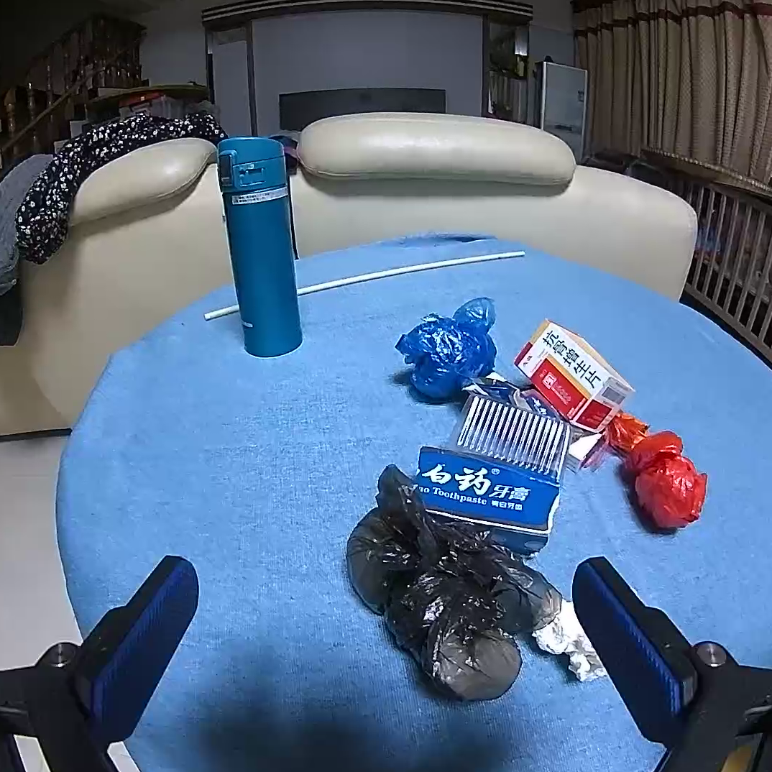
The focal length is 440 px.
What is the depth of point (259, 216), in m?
0.363
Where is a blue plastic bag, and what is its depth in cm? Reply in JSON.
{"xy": [445, 350], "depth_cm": 35.8}
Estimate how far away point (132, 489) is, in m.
0.301
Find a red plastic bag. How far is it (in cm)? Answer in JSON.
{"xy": [663, 482], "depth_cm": 24.9}
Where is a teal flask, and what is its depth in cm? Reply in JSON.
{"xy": [260, 249], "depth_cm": 38.6}
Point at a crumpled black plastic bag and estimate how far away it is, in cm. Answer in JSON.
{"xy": [447, 601], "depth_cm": 18.4}
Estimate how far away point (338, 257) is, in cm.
70.7
